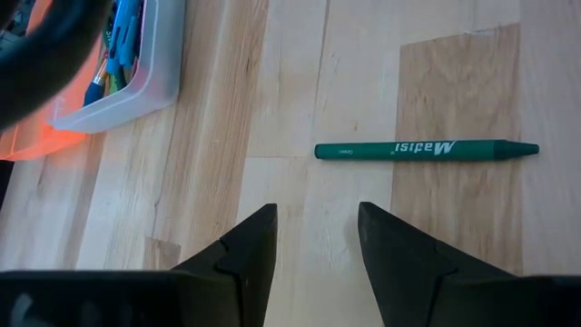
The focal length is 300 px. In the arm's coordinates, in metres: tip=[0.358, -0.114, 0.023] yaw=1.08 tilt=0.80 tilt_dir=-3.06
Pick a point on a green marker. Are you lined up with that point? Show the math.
Green marker: at (427, 150)
Where the gripper would land if it went straight down: (350, 226)
Offset right in the image: about 0.038 m
Offset up in the image: about 0.028 m
Image right, in the arm's axes = (cos(yaw), sin(yaw)) = (cos(1.08), sin(1.08)) = (0.471, 0.882)
Image up, in the arm's axes = (-sin(yaw), cos(yaw)) = (-0.882, 0.471)
Move = offset right * image right + offset up * image up = 0.038 * (0.471, 0.882) + 0.028 * (-0.882, 0.471) = (-0.007, 0.047) m
New position = tip + move = (0.358, -0.114) + (-0.007, 0.047) = (0.351, -0.067) m
Distance to move = sqrt((-0.007)^2 + 0.047^2) = 0.048 m
Lined up (within 0.02 m)? 0.048 >= 0.02, so no
